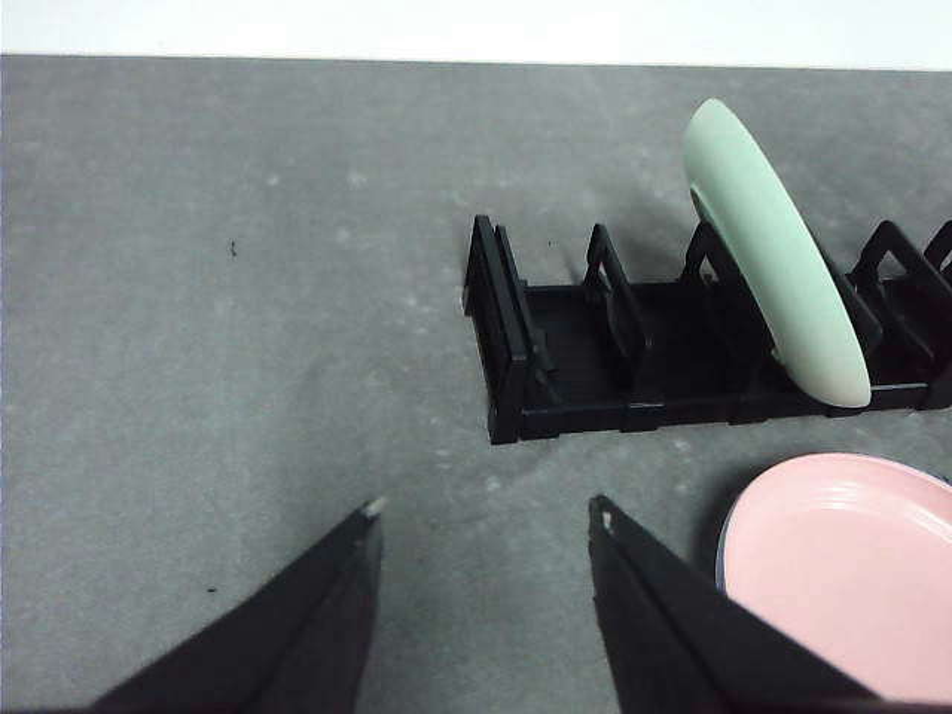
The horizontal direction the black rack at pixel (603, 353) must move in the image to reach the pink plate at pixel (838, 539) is right.
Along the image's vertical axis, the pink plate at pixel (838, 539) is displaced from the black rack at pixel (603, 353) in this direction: down.
